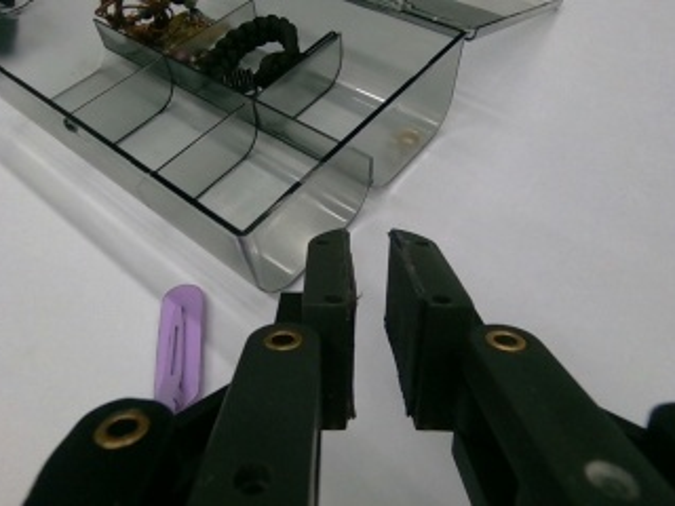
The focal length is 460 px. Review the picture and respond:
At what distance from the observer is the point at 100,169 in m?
0.20

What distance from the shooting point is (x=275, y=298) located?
0.17 meters

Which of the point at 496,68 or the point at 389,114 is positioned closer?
the point at 389,114

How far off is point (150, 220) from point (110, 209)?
0.80 inches

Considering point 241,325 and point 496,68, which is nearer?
point 241,325

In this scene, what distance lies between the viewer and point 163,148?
21.2 cm

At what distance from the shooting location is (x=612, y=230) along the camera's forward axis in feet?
0.58

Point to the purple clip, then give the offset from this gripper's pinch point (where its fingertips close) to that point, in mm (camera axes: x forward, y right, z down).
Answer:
[178,344], offset (40, -60, 24)

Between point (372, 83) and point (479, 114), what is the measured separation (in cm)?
5.5

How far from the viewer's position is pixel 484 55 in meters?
0.24

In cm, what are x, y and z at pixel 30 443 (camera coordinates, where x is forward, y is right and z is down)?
(14.2, -9.7, 6.0)

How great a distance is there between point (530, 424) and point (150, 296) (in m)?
0.15

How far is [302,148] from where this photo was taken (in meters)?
0.19

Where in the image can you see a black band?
[249,49]

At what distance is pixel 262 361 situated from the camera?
0.216ft

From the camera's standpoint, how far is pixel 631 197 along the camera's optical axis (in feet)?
0.60

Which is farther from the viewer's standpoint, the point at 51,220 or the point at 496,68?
the point at 496,68

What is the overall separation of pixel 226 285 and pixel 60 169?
10.9 centimetres

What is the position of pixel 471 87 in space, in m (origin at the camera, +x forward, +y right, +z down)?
(0.228, 0.066, -0.082)
